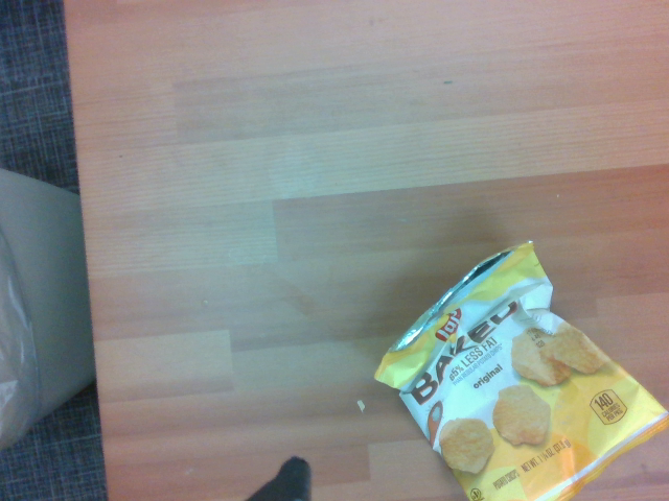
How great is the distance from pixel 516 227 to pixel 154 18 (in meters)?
0.290

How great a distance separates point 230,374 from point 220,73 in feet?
0.688

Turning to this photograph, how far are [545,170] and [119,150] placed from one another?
0.295 m

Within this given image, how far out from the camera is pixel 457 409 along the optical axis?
0.394 metres

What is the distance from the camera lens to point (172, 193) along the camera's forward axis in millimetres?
443

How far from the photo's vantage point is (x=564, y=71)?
441mm

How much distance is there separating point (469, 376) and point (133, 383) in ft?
0.748

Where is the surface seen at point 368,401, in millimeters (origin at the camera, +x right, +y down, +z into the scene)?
(22, 109, 438)

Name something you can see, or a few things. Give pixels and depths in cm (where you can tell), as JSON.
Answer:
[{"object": "bin", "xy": [31, 313]}, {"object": "chip bag", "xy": [523, 381], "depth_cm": 38.8}]

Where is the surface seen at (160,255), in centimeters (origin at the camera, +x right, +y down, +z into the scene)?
(-12.2, 0.8, 44.2)

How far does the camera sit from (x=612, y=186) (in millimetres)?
439

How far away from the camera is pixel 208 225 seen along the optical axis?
0.442 meters

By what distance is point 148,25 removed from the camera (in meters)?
0.443

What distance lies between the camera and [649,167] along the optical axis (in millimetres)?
438

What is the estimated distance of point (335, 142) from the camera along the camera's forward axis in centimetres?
44.3
